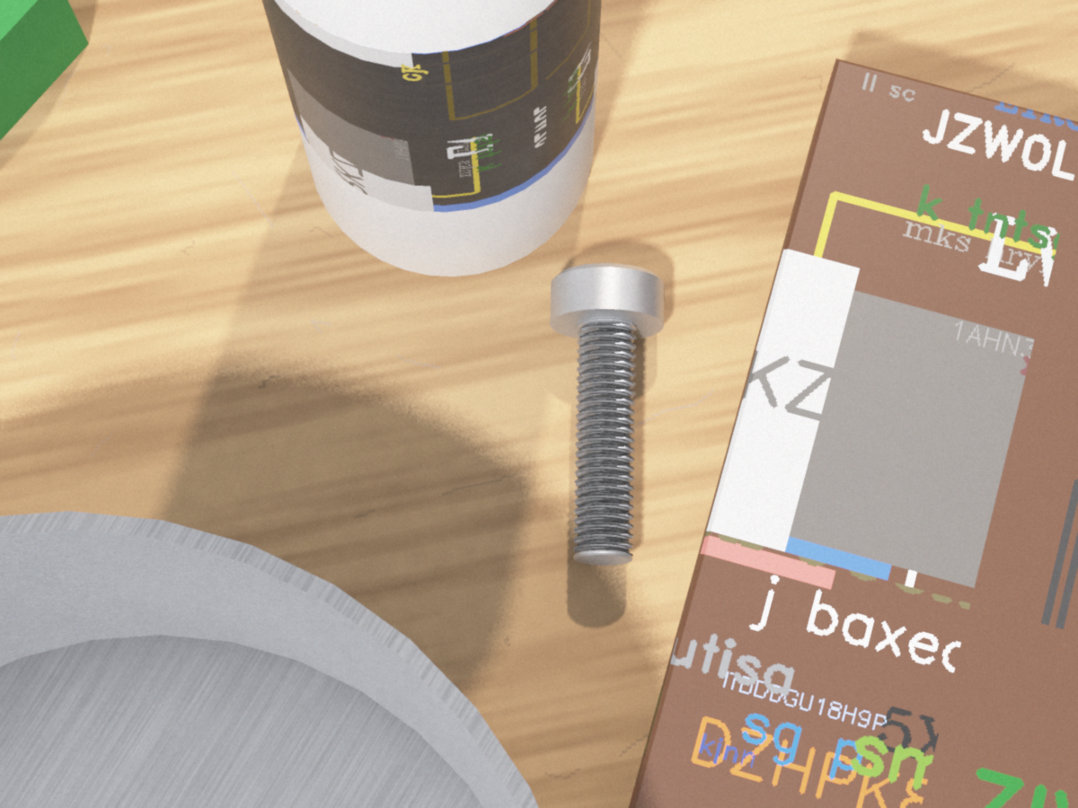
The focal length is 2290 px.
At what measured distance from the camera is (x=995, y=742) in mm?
410

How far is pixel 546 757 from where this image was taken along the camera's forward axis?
44.8cm

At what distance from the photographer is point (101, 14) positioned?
48.8 cm

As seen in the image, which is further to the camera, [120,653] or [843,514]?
[120,653]

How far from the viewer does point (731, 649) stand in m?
0.415

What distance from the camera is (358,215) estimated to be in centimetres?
45.3

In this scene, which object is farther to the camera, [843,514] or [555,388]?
[555,388]

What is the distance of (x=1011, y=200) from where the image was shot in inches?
17.18

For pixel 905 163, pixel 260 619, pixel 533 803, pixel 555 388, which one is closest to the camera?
pixel 533 803

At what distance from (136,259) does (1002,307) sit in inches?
6.94

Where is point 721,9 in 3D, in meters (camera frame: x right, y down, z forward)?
(0.039, -0.084, 0.488)

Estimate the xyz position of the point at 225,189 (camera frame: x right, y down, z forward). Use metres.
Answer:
(-0.065, -0.045, 0.478)

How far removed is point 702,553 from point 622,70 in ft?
0.387

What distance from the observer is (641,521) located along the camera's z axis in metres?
0.460

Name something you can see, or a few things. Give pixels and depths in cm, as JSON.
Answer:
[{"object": "bolt", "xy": [605, 394], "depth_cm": 45.0}]

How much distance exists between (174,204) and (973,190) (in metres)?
0.164

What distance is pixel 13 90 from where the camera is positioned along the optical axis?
0.470 metres

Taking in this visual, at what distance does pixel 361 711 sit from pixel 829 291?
122mm
